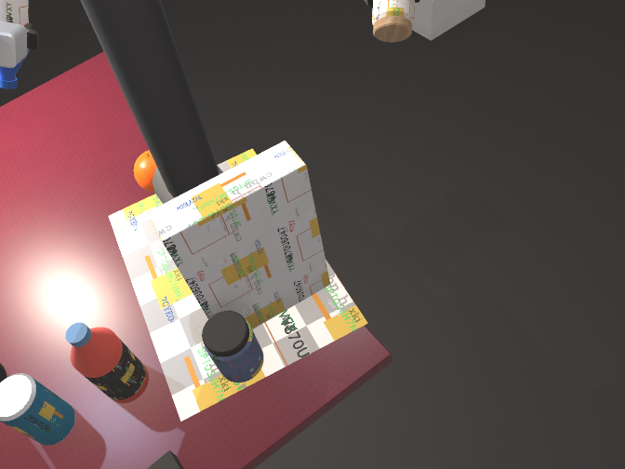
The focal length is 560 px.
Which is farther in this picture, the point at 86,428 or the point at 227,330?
the point at 86,428

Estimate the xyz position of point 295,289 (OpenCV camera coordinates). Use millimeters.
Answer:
(-27, 86, 860)

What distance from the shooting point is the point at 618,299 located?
5.607 feet

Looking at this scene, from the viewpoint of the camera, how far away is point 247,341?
764 millimetres

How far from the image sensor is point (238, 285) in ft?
2.537

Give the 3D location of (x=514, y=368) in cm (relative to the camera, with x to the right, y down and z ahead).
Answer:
(57.5, 38.3, 162.3)

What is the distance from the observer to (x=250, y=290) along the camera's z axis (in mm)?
798

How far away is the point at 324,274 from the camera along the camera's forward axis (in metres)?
0.874

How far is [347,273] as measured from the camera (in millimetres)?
1881

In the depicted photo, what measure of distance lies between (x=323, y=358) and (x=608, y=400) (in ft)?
3.557

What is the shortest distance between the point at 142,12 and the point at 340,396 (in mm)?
567

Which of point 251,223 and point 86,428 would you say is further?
point 86,428

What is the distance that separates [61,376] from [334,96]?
1823mm

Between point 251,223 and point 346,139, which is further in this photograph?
point 346,139

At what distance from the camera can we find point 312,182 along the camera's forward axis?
2.140 meters

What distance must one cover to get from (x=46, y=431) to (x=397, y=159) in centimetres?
165.3

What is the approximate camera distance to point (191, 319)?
90.0 centimetres
